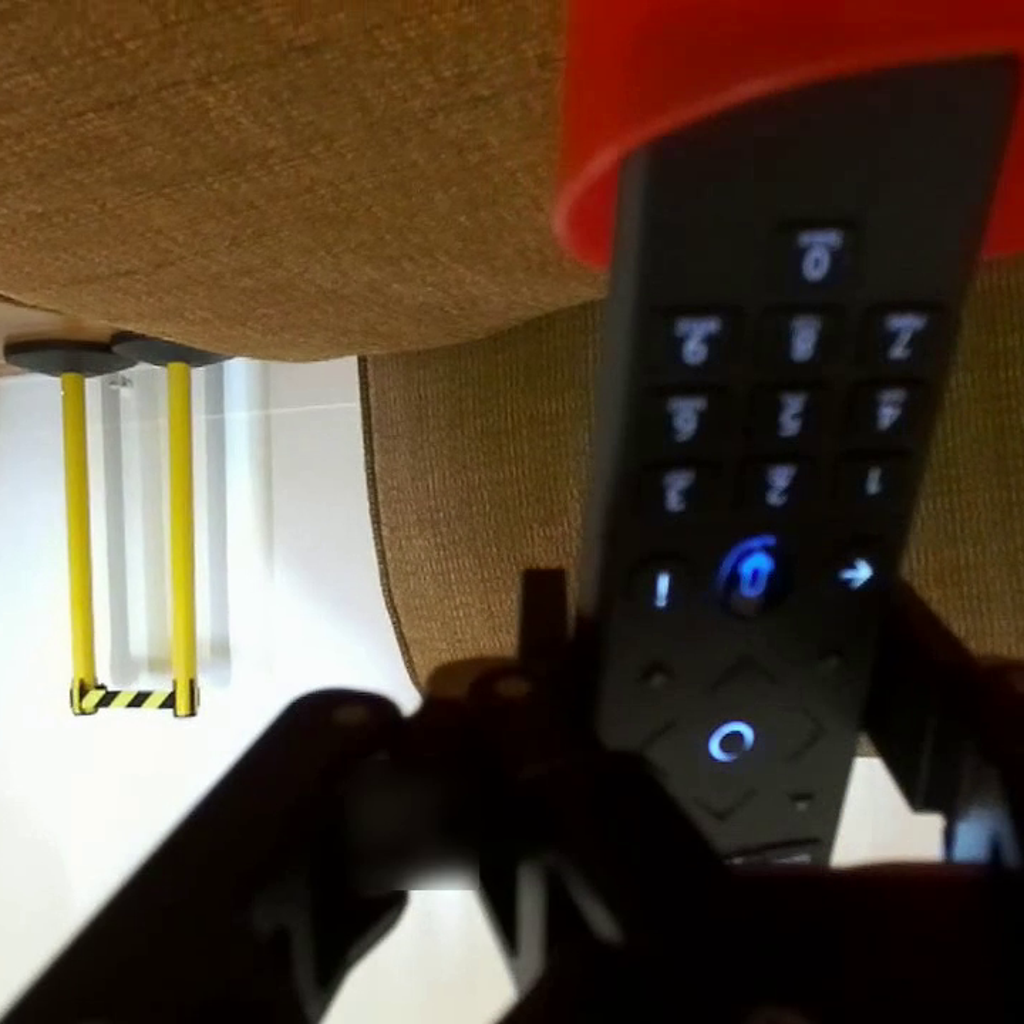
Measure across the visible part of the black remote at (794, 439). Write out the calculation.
Physical size ~ 4.4 cm
Opposite edges: (599, 391), (920, 471)
Size in pixels = sqrt((920 - 599)**2 + (471 - 391)**2) = 331 px
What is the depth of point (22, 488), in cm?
312.5
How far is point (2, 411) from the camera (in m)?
3.168
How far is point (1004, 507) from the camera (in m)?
0.490
